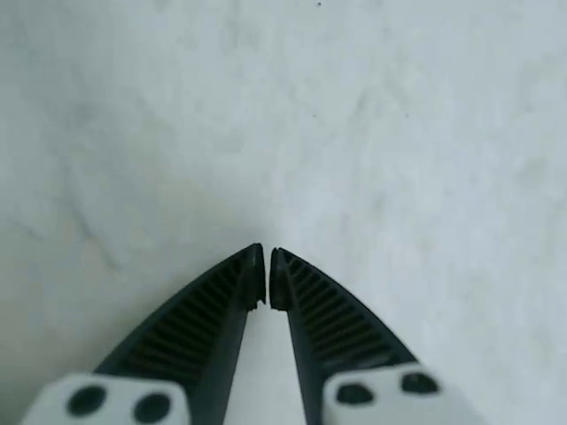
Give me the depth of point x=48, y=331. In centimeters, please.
12.6
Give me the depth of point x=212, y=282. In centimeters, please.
10.9
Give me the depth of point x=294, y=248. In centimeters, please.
13.1
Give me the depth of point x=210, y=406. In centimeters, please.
8.3
